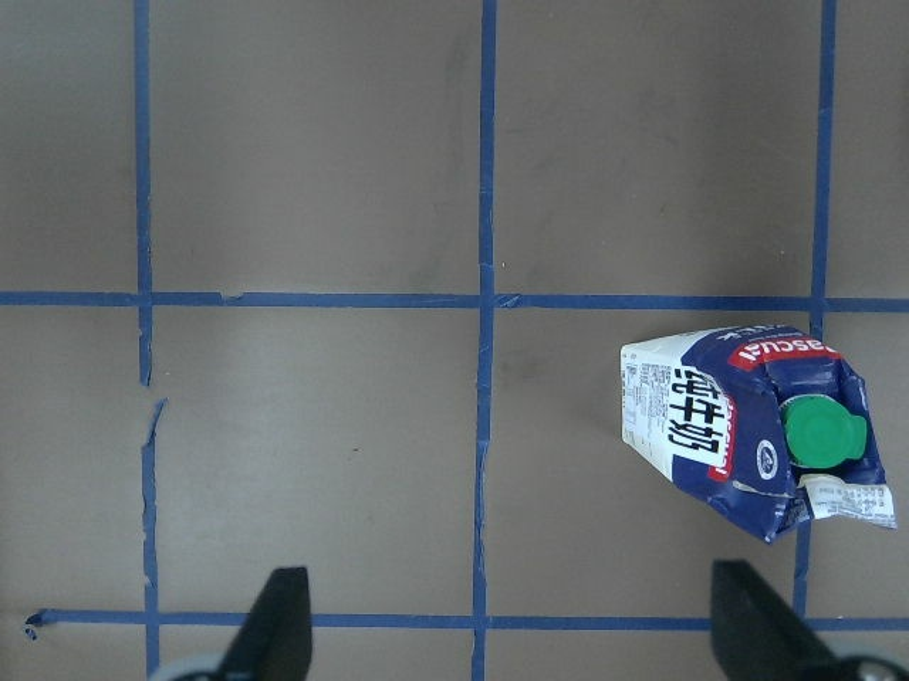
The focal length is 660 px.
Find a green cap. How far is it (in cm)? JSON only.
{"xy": [825, 436], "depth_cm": 28.7}
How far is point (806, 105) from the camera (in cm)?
46.1
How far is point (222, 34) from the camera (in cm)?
45.9
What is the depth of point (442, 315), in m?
0.474
